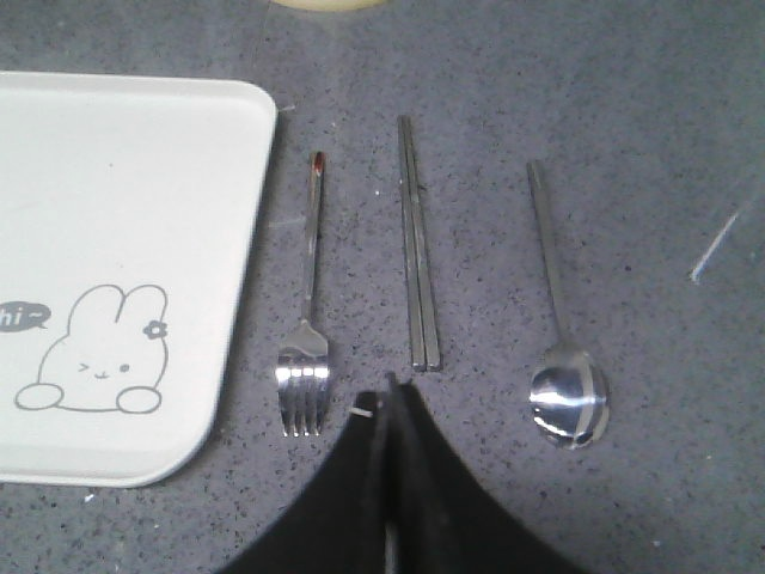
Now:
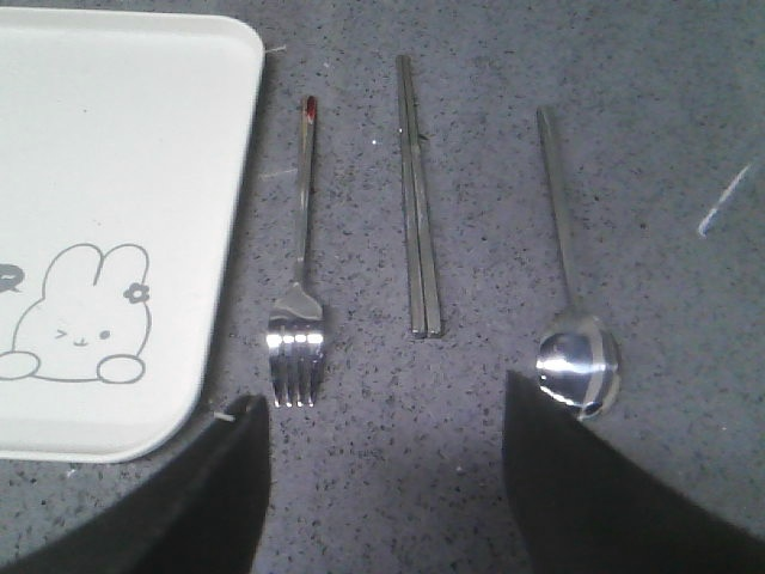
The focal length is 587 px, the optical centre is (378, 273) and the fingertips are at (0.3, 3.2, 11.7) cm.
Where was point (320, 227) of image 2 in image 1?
[327, 269]
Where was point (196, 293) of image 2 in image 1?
[211, 330]
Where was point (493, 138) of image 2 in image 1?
[487, 188]
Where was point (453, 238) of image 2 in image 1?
[450, 279]
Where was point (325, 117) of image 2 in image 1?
[332, 171]
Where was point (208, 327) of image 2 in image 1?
[222, 361]
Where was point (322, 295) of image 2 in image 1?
[328, 332]
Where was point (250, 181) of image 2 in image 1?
[262, 227]
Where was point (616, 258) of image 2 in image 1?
[603, 298]
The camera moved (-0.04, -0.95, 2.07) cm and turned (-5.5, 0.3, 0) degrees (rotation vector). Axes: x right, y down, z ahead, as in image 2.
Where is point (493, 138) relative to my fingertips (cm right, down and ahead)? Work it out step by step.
Same point in image 1: (487, 188)
Lens distortion: small
Without the rotation = (487, 188) rotated by (5.5, -0.3, 0) degrees = (486, 130)
Shift in y = 130 - 138 = -8 px, too small to triangulate
Depth by eye: about 33.5 cm
Right of the camera = (x - centre x) * depth / focal length = (493 - 378) * 33.5 / 587 = 6.6 cm
Down from the camera = (y - centre y) * depth / focal length = (138 - 273) * 33.5 / 587 = -7.7 cm
Offset = (right, down, depth) - fingertips = (6.6, -7.7, 33.5) - (0.3, 3.2, 11.7) = (6.3, -10.9, 21.8) cm
If I closed now, would that point be between the fingertips? no
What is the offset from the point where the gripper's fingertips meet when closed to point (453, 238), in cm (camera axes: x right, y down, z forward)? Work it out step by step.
Same point in image 1: (450, 279)
Lens distortion: small
Without the rotation = (450, 279) rotated by (5.5, -0.3, 0) degrees = (447, 223)
Shift in y = 223 - 238 = -15 px
Pixels from centre = 223 - 273 = -50 px
Depth = (focal length * move down - pixels from centre * move ahead) / shift = (587 * (-0.95) - (-50) * 2.07) / (-15) = (-557.65 - (-103.5)) / (-15) = -454.15 / (-15) = 30.3 cm
Right of the camera = (x - centre x) * depth / focal length = (453 - 378) * 30.3 / 587 = 3.9 cm
Down from the camera = (y - centre y) * depth / focal length = (238 - 273) * 30.3 / 587 = -1.8 cm
Offset = (right, down, depth) - fingertips = (3.9, -1.8, 30.3) - (0.3, 3.2, 11.7) = (3.6, -5.0, 18.6) cm
If I closed now, would that point be between the fingertips? no
